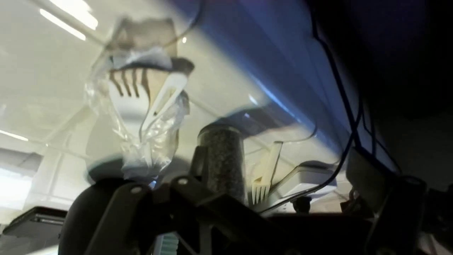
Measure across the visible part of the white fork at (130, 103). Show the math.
True span ≈ 2.6 cm
Endpoints: (113, 106), (149, 101)
Apparent span = sqrt((149 - 113)^2 + (106 - 101)^2) = 36 px
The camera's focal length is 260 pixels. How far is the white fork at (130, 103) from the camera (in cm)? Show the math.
Distance from the camera = focal length * true span / apparent span = 260 * 2.6 / 36 = 18.8 cm
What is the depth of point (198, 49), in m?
0.15
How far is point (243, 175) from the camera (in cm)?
20.9
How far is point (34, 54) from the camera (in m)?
0.15
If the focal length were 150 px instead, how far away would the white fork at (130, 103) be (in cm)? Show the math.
Distance from the camera = focal length * true span / apparent span = 150 * 2.6 / 36 = 10.8 cm
